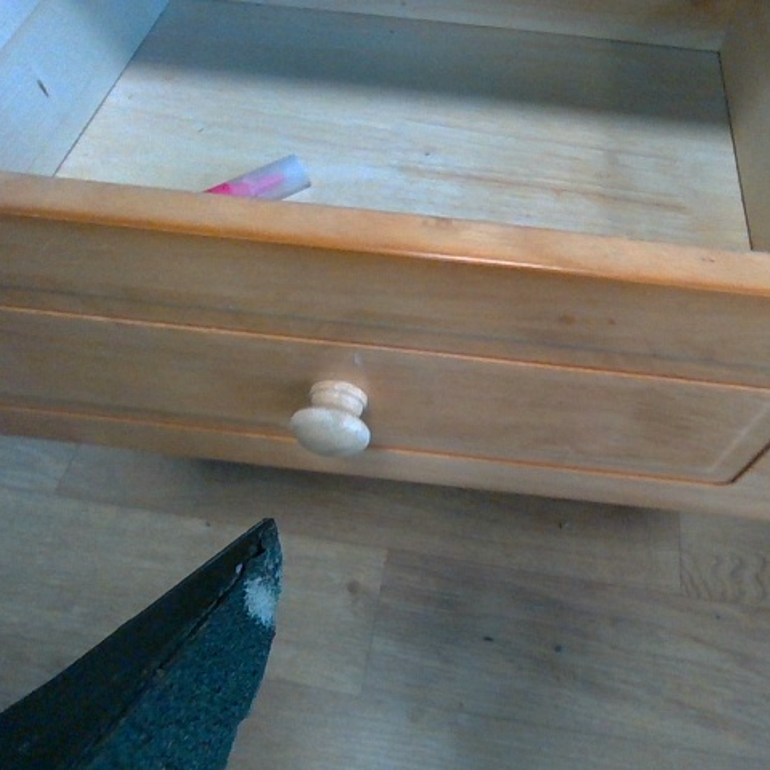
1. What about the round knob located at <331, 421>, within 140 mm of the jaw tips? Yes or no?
yes
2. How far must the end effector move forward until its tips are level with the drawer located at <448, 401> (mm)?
99
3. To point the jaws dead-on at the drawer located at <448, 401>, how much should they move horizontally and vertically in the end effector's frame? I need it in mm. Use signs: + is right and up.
-19, -35
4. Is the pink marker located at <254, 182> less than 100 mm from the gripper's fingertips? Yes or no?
no
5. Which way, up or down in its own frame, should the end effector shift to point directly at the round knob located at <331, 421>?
down
